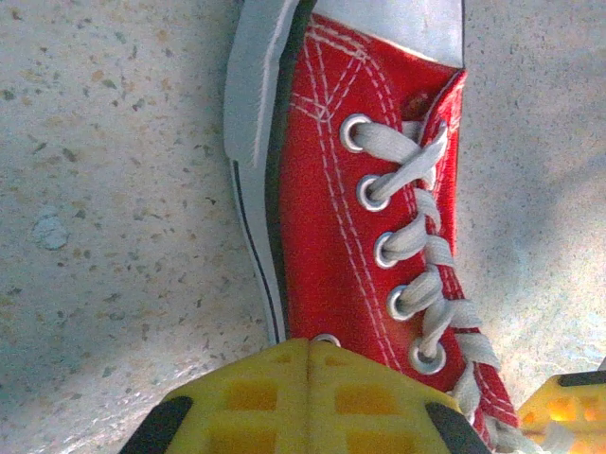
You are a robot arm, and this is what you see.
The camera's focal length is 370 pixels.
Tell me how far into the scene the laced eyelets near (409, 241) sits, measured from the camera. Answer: approx. 9.9 cm
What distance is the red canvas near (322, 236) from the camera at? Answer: approx. 9.5 cm
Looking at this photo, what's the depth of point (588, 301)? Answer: approx. 35.4 cm
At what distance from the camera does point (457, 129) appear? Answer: approx. 13.4 cm
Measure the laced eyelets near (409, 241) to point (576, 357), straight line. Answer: approx. 35.6 cm
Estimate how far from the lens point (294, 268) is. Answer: approx. 9.7 cm
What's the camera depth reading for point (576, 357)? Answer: approx. 34.4 cm
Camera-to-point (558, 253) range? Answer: approx. 29.5 cm
